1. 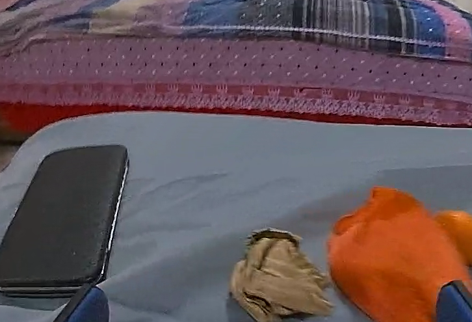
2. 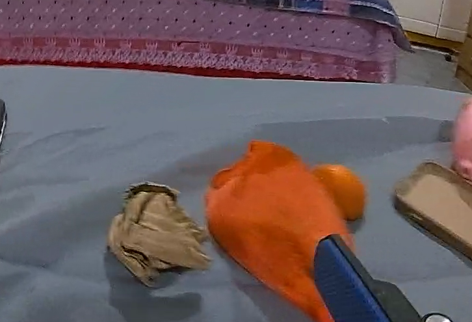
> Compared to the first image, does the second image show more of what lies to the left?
No.
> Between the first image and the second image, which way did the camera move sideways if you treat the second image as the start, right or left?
Left.
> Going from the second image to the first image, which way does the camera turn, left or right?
Left.
